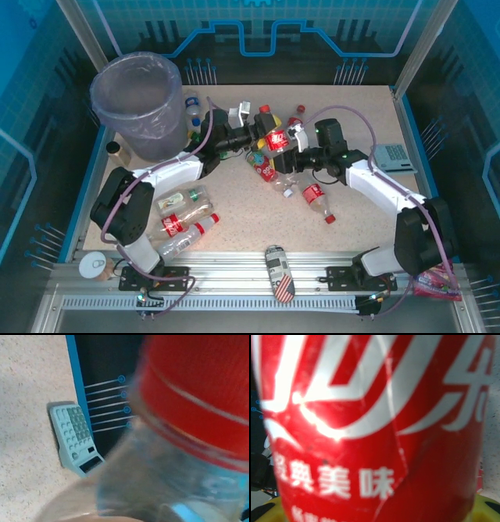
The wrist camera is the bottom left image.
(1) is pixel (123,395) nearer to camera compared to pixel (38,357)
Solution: no
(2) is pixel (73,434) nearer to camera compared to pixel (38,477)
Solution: no
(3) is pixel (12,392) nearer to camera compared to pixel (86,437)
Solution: yes
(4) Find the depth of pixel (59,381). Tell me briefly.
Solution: The camera is separated from pixel (59,381) by 57 cm.
